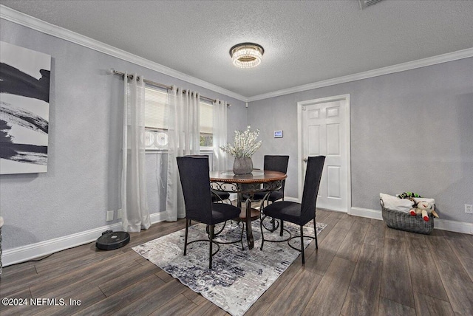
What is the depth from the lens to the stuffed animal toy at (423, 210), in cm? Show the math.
Edge pixels: (412, 205), (438, 216)
True size across the view ≈ 37.7 cm
Size in pixels = √((438 - 412)² + (216 - 205)²) = 28 px
Focal length ≈ 200 px
Distance from the camera = focal length · true size / size in pixels = 200 · 37.7 / 28 = 269.3 cm
